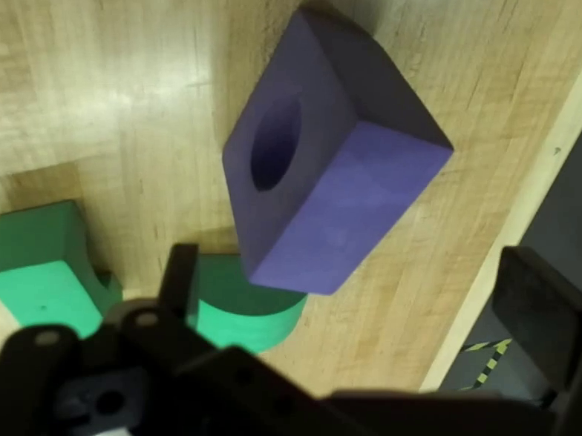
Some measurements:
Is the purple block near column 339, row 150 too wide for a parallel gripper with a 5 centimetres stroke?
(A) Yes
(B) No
(A) Yes
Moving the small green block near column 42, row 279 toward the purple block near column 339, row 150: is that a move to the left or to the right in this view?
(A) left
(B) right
(B) right
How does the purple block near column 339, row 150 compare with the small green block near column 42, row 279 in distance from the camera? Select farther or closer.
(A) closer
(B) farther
(A) closer
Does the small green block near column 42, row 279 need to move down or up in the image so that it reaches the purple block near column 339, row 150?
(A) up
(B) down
(A) up
